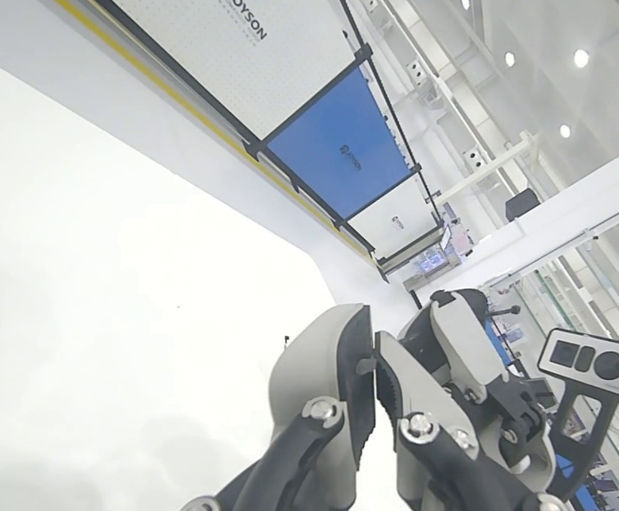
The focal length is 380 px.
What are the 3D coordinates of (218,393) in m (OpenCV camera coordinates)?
(-0.088, 0.133, 0.345)

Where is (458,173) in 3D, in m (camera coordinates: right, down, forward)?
(1.918, -1.053, 4.704)

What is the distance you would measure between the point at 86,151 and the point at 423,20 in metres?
5.906

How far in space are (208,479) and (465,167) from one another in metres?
5.037

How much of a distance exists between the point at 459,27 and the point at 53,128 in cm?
594.4

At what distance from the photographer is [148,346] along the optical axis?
0.319 metres

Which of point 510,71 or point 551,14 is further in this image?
point 510,71

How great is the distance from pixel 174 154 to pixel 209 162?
272 mm

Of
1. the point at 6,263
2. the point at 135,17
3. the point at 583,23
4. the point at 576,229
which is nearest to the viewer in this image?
the point at 6,263

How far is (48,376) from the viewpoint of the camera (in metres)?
0.241

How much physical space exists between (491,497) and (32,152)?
15.94 inches

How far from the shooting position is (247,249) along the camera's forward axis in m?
0.576

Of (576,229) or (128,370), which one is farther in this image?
(576,229)

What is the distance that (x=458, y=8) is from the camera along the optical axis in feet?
16.504

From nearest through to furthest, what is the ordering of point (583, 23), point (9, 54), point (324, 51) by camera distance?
point (9, 54) → point (324, 51) → point (583, 23)

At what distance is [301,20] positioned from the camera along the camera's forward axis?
6.965ft

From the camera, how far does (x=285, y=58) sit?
2.255 metres

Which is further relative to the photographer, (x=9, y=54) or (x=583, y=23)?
(x=583, y=23)

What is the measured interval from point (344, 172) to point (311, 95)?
73.1 centimetres

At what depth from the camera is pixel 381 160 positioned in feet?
10.107

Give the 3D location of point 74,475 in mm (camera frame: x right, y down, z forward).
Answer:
(-138, 128, 211)

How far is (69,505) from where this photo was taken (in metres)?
0.198

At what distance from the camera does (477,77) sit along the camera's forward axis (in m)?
4.954
